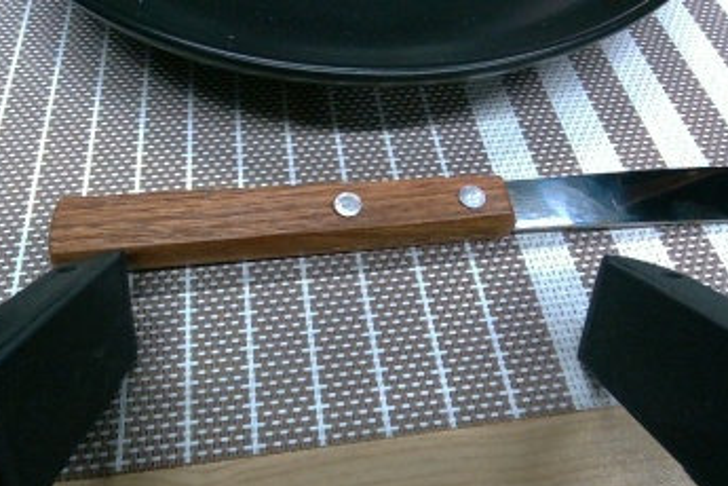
<question>How far does the camera sit from the brown wooden handle? I need it in cm.</question>
<answer>about 9.6 centimeters</answer>
<question>Give an estimate of the overall length of the brown wooden handle. I need it in cm.</question>
<answer>about 9.7 centimeters</answer>
<question>What's the depth of the steel blade in this frame? I need it in cm.</question>
<answer>about 10.7 centimeters</answer>
<question>In the real world, how wide is the brown wooden handle? I need it in cm.</question>
<answer>about 1.5 centimeters</answer>
